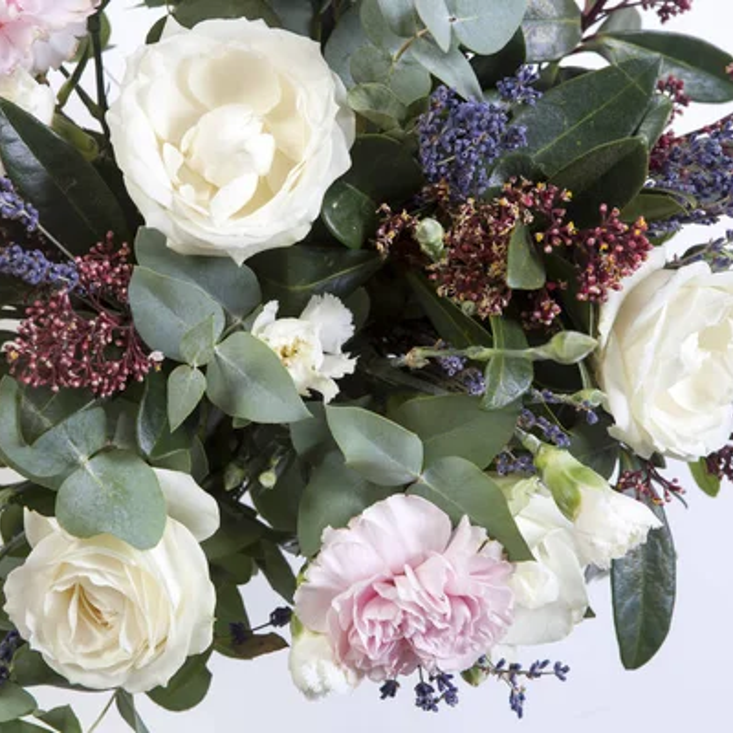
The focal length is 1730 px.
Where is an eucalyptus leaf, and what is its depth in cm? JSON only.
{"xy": [376, 446], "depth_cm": 55.2}
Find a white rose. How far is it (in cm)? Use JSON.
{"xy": [229, 136], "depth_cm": 54.7}
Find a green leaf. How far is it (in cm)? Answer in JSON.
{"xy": [644, 596], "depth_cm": 61.4}
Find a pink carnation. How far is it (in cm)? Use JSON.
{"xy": [407, 590], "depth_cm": 53.3}
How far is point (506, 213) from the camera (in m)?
0.540
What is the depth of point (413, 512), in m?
0.547
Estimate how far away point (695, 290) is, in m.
0.549
